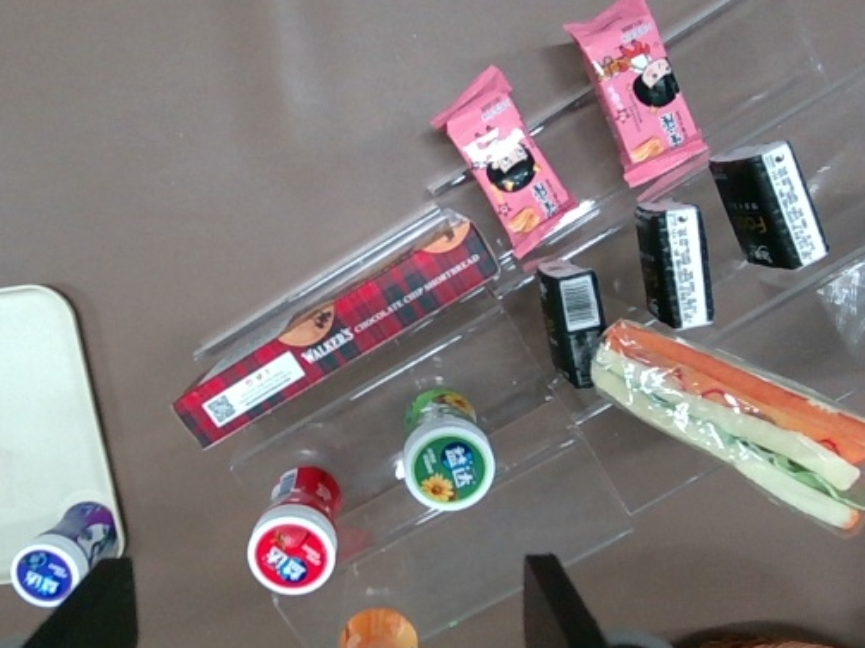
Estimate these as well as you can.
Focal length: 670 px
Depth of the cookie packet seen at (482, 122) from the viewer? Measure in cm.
45.5

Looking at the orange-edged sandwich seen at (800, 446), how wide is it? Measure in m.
0.048

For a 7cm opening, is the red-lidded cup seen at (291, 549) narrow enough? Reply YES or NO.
YES

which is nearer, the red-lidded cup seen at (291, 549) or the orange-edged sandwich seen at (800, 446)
orange-edged sandwich

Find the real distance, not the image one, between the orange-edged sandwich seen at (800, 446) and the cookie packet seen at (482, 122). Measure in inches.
10.9

